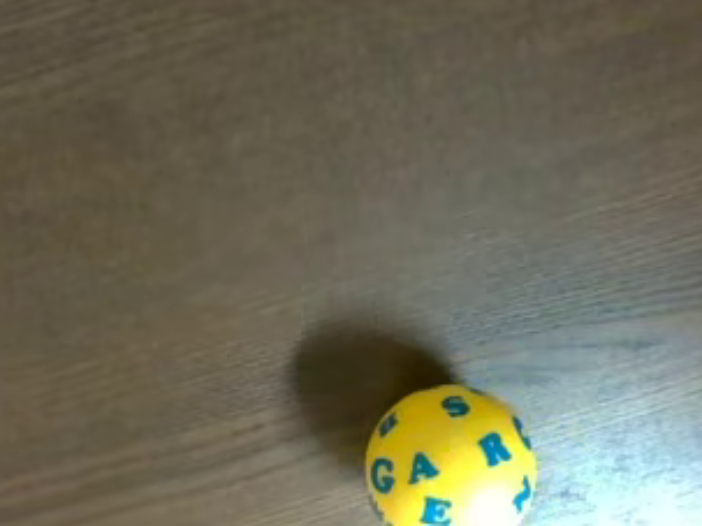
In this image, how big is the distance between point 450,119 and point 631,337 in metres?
0.126

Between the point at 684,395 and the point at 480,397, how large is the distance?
4.62 inches

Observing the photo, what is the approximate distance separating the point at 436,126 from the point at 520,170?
4.0 cm

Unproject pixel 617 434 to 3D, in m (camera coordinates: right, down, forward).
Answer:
(0.119, 0.078, 0.344)

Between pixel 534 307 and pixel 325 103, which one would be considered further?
pixel 534 307

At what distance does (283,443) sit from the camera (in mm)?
316

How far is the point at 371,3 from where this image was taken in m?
0.305

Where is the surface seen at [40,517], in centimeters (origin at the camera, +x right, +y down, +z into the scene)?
(-13.1, 10.7, 30.0)

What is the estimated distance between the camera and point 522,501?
0.900 feet

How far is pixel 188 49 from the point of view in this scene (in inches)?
11.58

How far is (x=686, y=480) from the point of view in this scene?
35.3 cm

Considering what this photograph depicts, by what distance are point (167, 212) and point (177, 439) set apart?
0.095 meters

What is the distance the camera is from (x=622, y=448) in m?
0.345

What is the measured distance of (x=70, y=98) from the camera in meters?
0.287

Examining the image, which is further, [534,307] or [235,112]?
[534,307]

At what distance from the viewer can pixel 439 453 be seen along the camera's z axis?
26.8cm

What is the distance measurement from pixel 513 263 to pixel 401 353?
6.1cm

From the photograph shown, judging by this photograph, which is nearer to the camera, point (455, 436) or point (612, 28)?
point (455, 436)

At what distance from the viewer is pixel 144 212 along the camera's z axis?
0.973 feet

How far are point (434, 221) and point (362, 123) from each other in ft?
0.164

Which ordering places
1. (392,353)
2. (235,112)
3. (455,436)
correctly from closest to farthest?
(455,436)
(235,112)
(392,353)

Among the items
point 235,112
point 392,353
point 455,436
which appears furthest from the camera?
point 392,353

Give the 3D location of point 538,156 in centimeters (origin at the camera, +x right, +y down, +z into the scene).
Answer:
(7.8, -4.4, 32.4)
